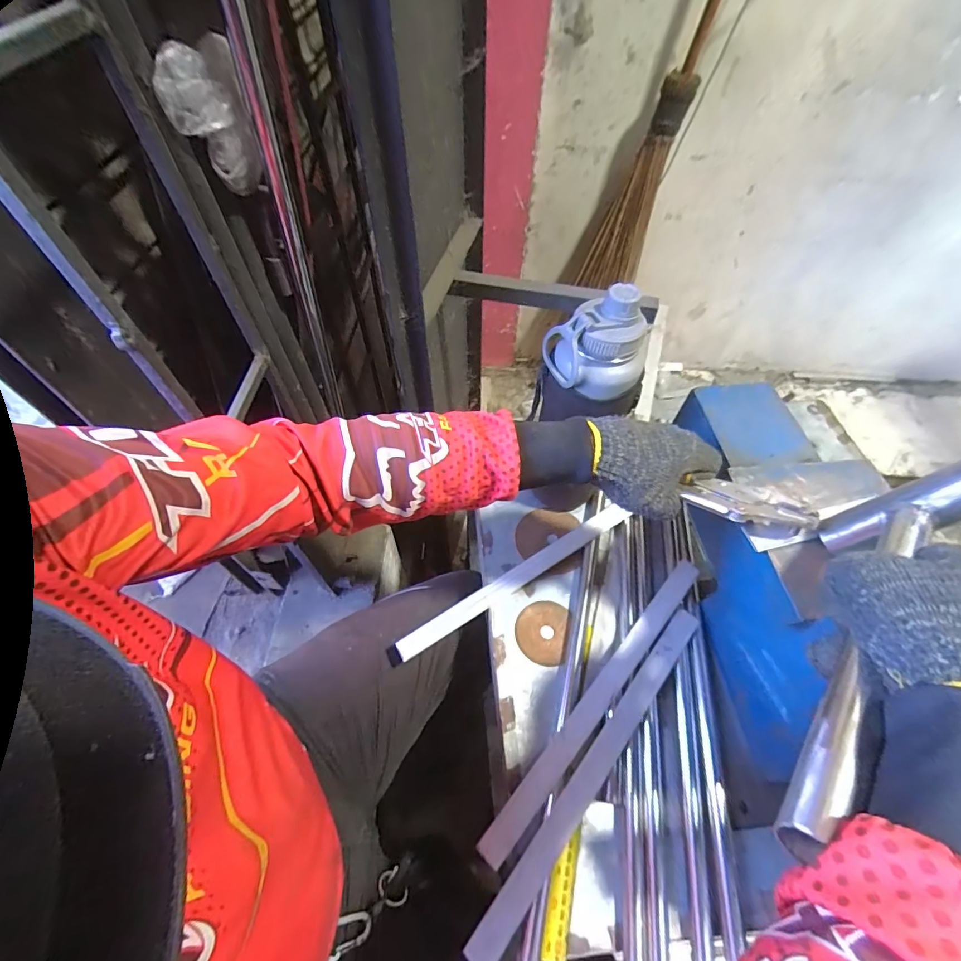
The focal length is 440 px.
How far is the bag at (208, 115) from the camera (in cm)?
32.6
